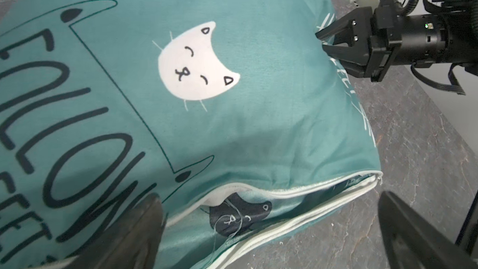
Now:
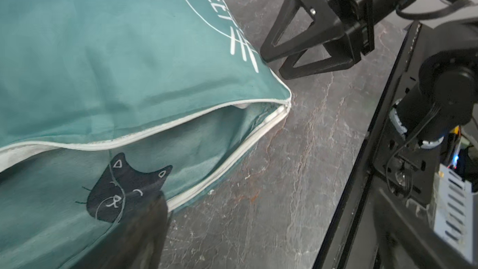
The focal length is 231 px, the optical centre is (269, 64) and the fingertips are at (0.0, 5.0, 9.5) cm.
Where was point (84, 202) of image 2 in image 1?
[208, 213]
